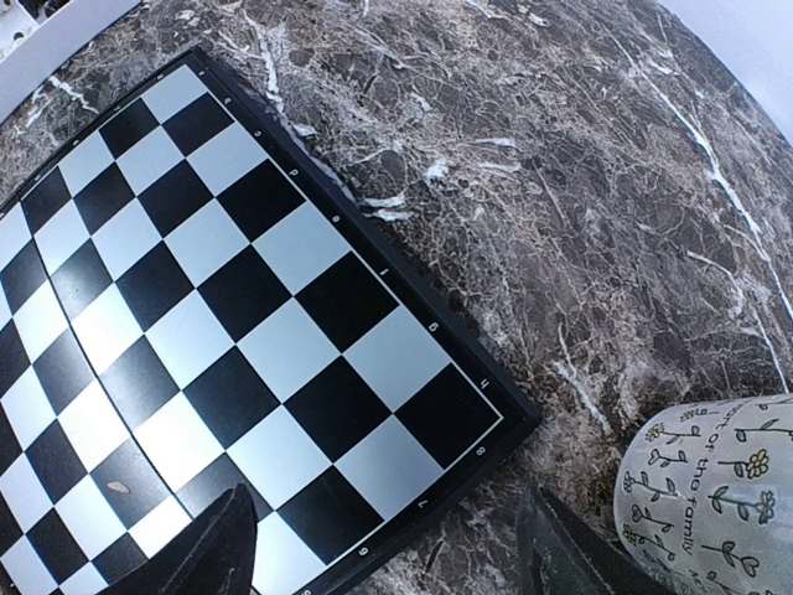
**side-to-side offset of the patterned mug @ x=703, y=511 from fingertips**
right: 4.4 in

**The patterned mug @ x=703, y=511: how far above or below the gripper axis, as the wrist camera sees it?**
down: 1.1 in

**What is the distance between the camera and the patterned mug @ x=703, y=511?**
approximately 4.3 in

